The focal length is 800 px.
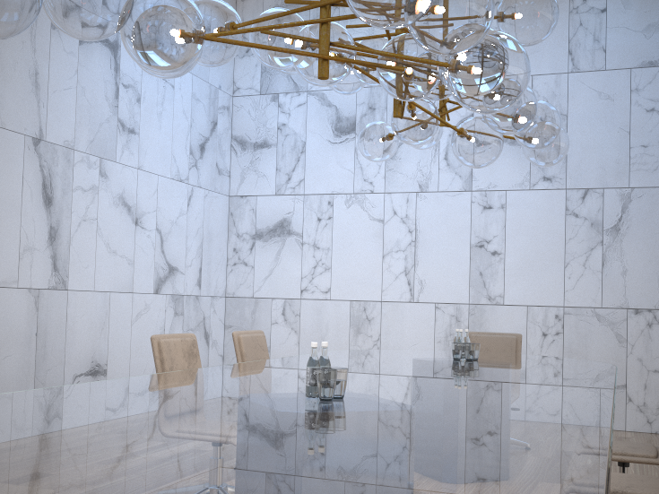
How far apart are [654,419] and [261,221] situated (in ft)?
16.0

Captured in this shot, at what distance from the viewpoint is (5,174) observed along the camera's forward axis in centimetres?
627

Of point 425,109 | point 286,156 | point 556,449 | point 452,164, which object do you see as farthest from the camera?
point 286,156

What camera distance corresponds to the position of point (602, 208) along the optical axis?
8.36 m

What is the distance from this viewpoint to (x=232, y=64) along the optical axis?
9961mm

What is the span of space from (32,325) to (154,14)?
181 inches

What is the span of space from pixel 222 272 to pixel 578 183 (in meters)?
4.25

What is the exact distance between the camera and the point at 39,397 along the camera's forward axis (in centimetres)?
278

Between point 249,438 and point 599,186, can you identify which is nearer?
point 249,438

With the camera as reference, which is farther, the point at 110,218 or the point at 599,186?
the point at 599,186

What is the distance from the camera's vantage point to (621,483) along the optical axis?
3.44 m

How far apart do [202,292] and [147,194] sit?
5.14 ft

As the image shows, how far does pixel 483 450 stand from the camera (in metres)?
2.02

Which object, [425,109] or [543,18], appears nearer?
[543,18]

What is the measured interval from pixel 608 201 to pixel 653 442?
2.48 m

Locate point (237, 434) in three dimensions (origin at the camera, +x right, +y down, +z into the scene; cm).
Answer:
(-25, 51, 214)

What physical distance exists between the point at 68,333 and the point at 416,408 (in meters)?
4.92

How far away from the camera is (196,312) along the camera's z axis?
29.9ft

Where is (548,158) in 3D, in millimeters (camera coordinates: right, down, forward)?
(1331, -539, 4879)

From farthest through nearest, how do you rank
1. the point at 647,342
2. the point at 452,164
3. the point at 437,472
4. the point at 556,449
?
the point at 452,164, the point at 647,342, the point at 556,449, the point at 437,472

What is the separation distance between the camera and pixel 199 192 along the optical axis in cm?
918

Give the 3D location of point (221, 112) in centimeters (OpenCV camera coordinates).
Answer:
(-131, -163, 969)

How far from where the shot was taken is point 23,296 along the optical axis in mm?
6455
